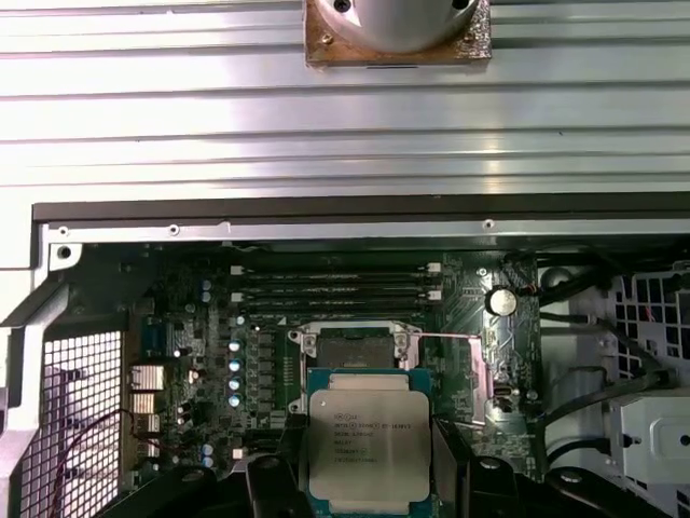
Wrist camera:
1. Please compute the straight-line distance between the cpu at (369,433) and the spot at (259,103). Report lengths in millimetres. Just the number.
303
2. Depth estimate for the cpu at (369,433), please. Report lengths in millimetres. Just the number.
153
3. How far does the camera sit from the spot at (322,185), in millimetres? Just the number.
357
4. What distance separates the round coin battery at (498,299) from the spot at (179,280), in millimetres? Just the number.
248
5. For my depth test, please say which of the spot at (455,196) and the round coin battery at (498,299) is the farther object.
round coin battery at (498,299)
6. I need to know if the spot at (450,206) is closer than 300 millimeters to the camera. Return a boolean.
True
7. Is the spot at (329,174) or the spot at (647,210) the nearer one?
spot at (647,210)
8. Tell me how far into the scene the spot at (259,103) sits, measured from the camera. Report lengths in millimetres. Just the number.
366
